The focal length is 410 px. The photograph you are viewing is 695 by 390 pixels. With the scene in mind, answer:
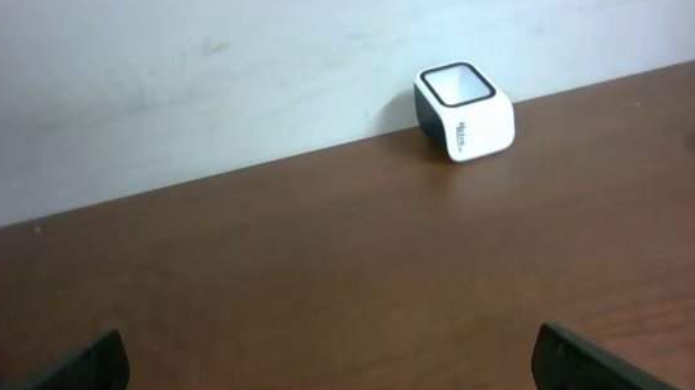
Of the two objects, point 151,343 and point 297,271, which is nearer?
point 151,343

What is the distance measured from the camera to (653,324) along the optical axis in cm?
27.8

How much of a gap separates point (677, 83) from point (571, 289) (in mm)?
476

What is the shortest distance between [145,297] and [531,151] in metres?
0.459

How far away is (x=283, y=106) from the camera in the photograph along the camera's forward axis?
58.2cm

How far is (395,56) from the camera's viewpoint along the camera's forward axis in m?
0.579

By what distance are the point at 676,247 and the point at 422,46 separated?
383 millimetres

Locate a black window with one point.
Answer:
(459, 84)

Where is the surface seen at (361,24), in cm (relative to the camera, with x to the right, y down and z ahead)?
(1.8, -22.5, 55.1)

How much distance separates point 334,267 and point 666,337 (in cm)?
24.7

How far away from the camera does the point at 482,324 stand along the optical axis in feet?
0.984

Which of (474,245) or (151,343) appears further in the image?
(474,245)

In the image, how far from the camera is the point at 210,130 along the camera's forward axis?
22.74 inches

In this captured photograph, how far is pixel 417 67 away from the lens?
592 millimetres

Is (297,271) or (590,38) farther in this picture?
(590,38)

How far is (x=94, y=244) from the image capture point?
49.3 centimetres

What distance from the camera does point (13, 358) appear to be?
34.6 cm

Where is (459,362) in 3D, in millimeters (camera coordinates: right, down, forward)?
(75, 113, 277)
